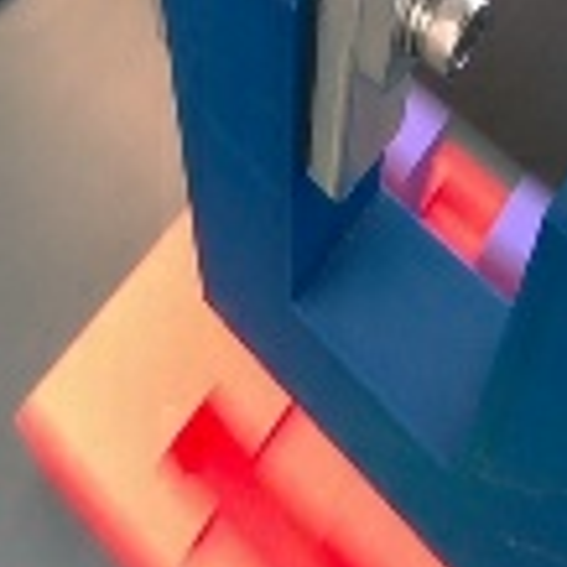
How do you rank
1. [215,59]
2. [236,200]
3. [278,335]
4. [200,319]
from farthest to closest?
1. [200,319]
2. [278,335]
3. [236,200]
4. [215,59]

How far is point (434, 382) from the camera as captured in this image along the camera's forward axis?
0.527 ft

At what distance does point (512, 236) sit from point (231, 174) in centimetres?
23.8

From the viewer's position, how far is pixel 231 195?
15.3cm

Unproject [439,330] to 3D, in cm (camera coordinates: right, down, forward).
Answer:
(3.1, 0.7, 16.5)

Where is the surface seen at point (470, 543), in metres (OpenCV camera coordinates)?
(0.036, 0.038, 0.162)

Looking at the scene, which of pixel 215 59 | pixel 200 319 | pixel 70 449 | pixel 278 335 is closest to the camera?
pixel 215 59

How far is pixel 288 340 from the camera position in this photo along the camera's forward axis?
0.573 ft

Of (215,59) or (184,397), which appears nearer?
(215,59)

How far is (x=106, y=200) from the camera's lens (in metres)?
0.492

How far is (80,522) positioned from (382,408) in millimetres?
291

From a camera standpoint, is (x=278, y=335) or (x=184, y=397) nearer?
(x=278, y=335)

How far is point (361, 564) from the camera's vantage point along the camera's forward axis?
14.27 inches

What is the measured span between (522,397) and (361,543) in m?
0.255

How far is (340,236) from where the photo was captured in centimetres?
17.1

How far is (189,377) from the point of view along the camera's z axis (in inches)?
15.37

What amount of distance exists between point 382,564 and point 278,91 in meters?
0.266

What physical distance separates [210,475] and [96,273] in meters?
0.140

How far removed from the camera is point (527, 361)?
0.377 ft

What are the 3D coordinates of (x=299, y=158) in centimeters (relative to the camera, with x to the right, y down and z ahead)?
(0.2, -1.6, 13.5)

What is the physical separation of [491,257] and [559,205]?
0.276 meters

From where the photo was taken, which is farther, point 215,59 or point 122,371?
point 122,371

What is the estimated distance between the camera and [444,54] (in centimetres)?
10.9
